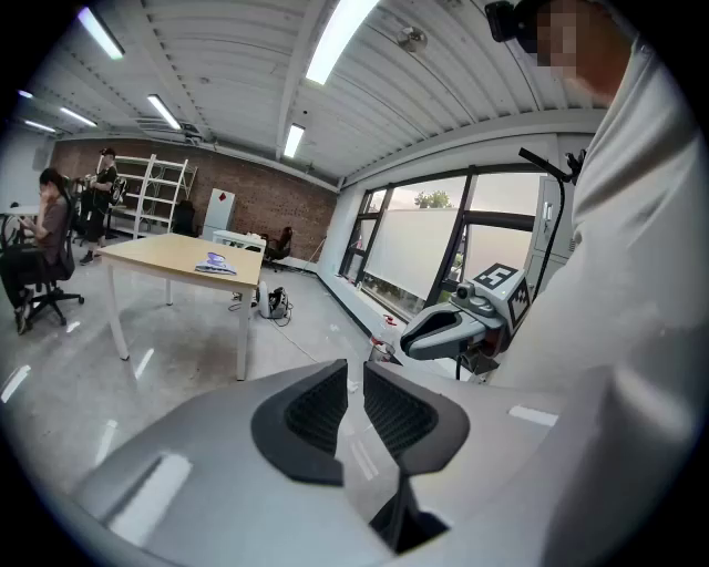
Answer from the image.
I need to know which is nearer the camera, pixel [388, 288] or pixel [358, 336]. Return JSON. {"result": "pixel [358, 336]"}
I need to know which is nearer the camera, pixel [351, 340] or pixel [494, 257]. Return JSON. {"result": "pixel [494, 257]"}
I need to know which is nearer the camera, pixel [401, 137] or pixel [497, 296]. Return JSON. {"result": "pixel [497, 296]"}
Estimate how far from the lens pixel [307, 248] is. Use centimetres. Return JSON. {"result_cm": 496}
